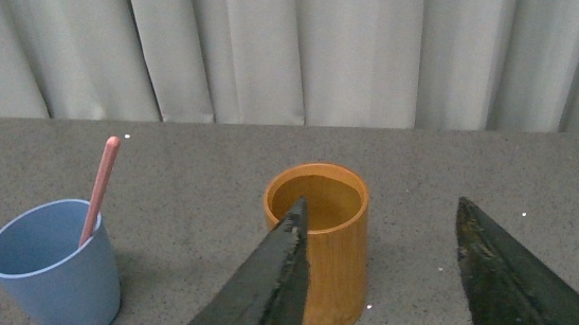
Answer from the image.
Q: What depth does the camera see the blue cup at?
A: 31.0 cm
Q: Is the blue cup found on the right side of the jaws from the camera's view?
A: no
